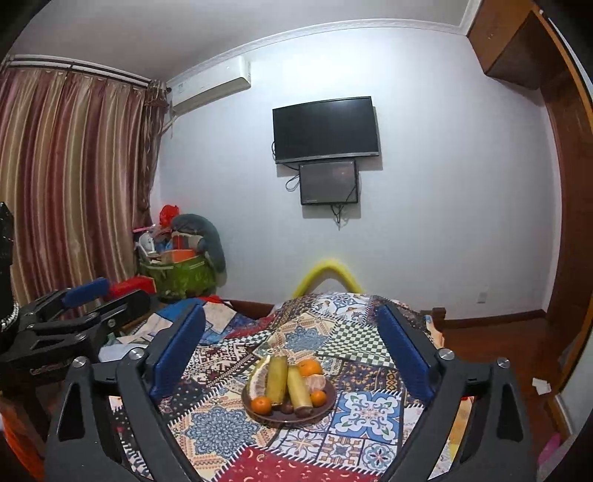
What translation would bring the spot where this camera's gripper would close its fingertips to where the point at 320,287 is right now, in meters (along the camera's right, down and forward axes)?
(0.225, 0.271, 1.544)

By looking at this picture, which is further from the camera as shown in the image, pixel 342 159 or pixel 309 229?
pixel 309 229

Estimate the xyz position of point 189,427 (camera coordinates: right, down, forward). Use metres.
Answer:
(-0.182, 0.330, 0.289)

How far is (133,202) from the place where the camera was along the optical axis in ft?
5.659

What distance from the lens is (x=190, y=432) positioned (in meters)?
0.279

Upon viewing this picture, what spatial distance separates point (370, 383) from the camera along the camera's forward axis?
1.378 feet

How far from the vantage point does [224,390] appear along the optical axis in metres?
0.415

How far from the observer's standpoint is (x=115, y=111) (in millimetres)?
1326

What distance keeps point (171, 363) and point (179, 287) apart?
5.583 ft

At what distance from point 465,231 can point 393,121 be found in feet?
2.997

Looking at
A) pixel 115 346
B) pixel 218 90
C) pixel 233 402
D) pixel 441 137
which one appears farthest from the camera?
pixel 218 90

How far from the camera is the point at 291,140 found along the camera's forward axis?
1.485 meters

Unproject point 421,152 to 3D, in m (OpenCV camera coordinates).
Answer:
(0.883, -0.627, 1.268)

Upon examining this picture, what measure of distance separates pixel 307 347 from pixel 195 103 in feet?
7.202

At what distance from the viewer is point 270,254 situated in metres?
1.769

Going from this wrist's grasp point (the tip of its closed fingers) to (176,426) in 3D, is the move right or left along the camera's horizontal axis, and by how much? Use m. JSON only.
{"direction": "left", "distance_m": 0.207}

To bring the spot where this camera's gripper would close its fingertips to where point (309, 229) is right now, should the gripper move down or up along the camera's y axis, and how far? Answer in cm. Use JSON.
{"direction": "up", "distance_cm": 15.2}

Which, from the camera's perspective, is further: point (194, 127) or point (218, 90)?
point (194, 127)

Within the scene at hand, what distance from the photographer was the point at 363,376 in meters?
0.463

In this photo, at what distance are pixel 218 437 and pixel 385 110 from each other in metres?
1.802

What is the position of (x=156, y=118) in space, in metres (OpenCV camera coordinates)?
(-1.347, -1.292, 1.777)

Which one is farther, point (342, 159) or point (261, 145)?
point (261, 145)

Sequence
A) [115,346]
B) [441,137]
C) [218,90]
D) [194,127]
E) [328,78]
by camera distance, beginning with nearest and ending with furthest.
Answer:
[115,346] → [441,137] → [328,78] → [218,90] → [194,127]

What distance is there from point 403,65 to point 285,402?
1998 mm

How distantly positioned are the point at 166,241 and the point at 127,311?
6.252 feet

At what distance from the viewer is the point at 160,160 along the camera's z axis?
2010mm

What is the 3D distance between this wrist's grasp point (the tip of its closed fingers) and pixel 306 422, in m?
0.348
